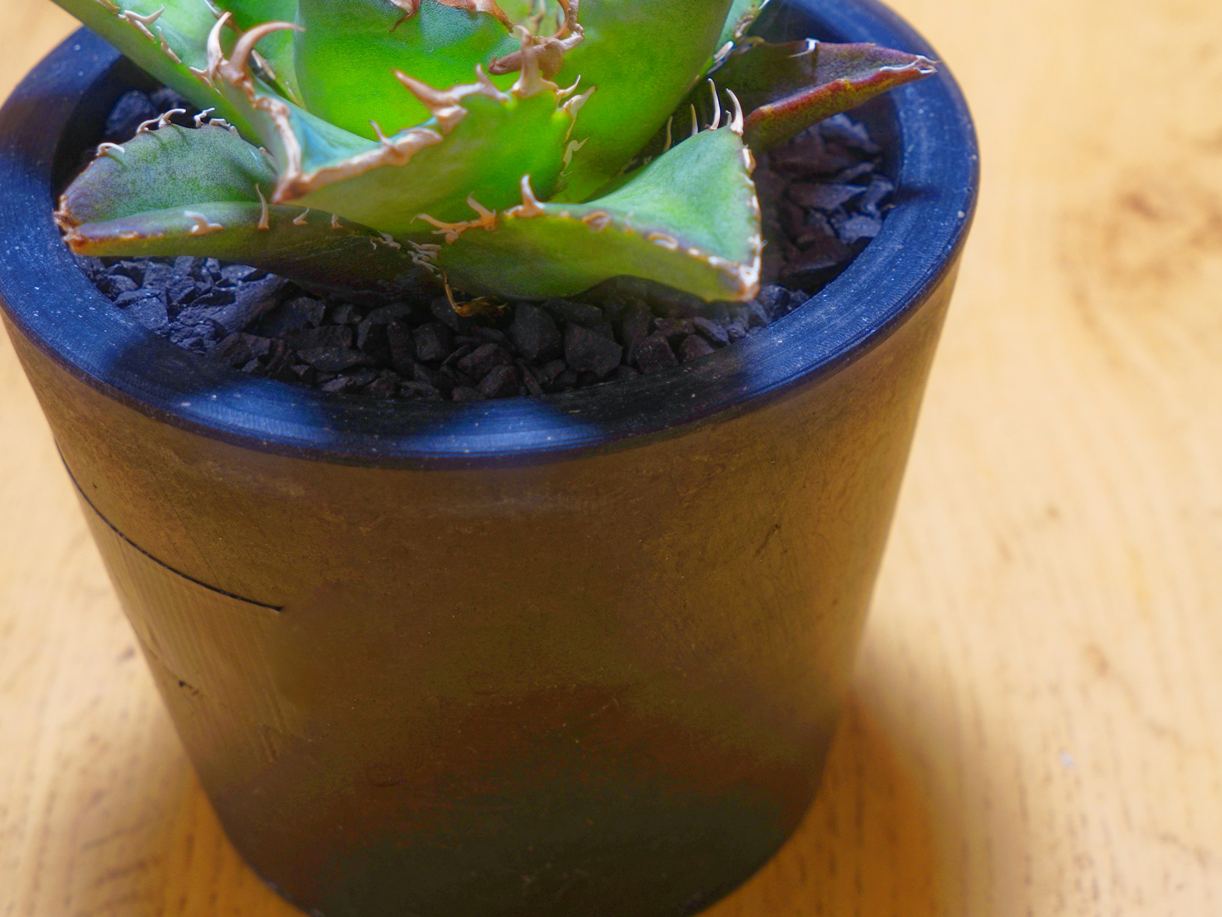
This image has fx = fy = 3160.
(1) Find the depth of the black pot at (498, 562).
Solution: Around 325 millimeters.
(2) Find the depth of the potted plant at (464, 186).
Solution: Around 315 millimeters.
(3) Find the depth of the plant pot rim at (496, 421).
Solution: Around 316 millimeters.
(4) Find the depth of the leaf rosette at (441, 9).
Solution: Around 317 millimeters.
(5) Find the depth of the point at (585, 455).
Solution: Around 316 millimeters.
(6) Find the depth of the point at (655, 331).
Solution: Around 335 millimeters.
